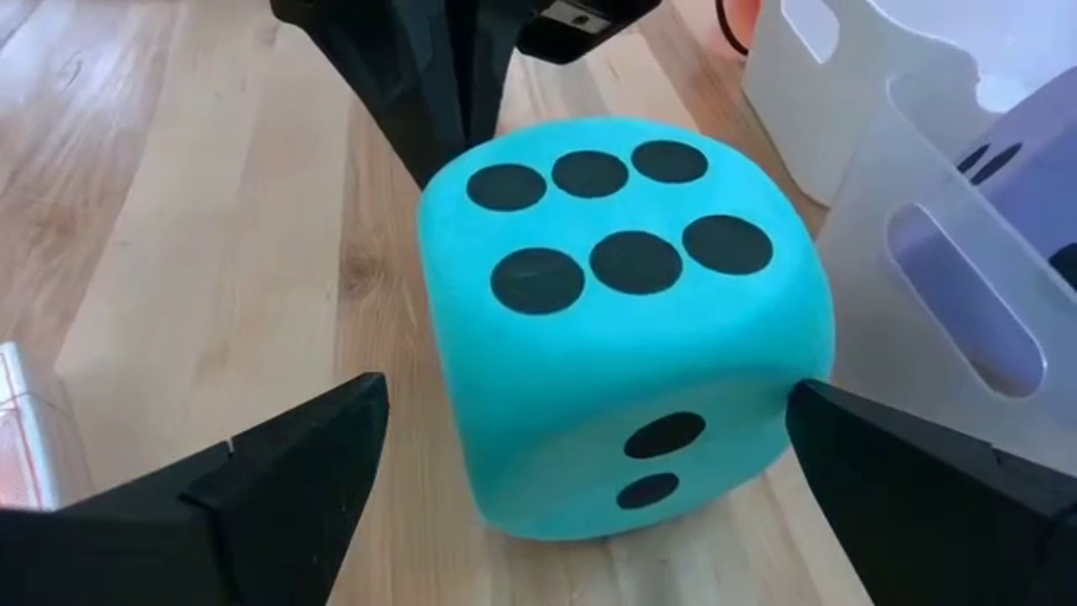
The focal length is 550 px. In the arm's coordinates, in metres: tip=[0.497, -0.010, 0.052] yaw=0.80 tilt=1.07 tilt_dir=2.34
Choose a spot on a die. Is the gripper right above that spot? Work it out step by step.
Die: pixel (623, 320)
Going straight down, the gripper lands at: (592, 398)
Error right in the image ≈ 0.002 m
Error up in the image ≈ 0.001 m
Image right, in the arm's axes = (cos(yaw), sin(yaw)) = (cos(0.80), sin(0.80)) = (0.697, 0.717)
Image up, in the arm's axes = (-sin(yaw), cos(yaw)) = (-0.717, 0.697)
Move = error right × image right + error up × image up = 0.002 × (0.697, 0.717) + 0.001 × (-0.717, 0.697) = (0.001, 0.002) m
New position = tip + move = (0.497, -0.010) + (0.001, 0.002) = (0.498, -0.008) m
Length of the move = √(0.001² + 0.002²) = 0.002 m
Lined up (within 0.02 m)? 0.002 < 0.02, so yes
